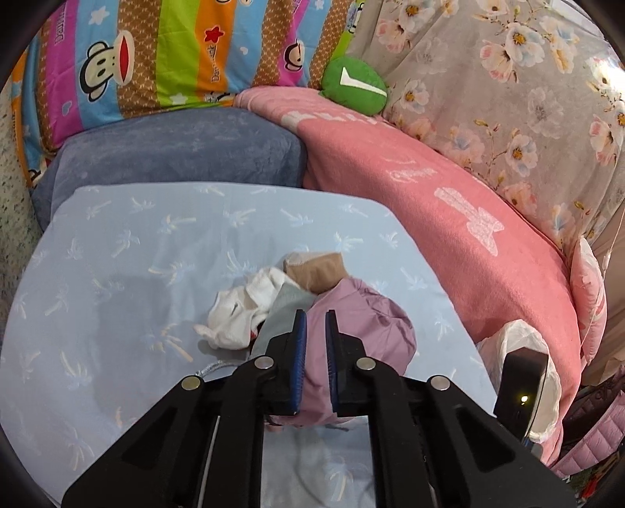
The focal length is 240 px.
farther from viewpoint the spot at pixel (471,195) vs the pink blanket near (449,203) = spot at pixel (471,195)
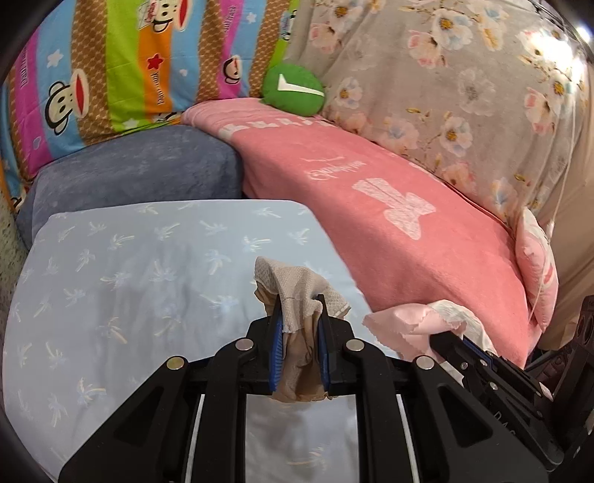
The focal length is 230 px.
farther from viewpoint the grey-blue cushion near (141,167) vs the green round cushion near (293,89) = green round cushion
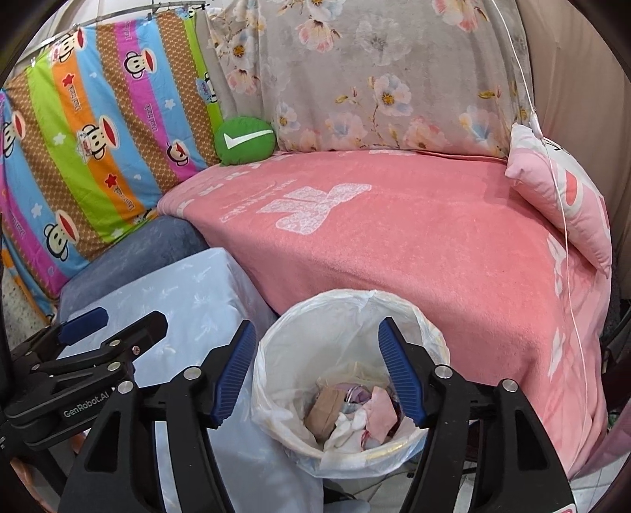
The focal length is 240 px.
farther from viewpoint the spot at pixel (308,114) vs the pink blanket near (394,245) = spot at pixel (308,114)
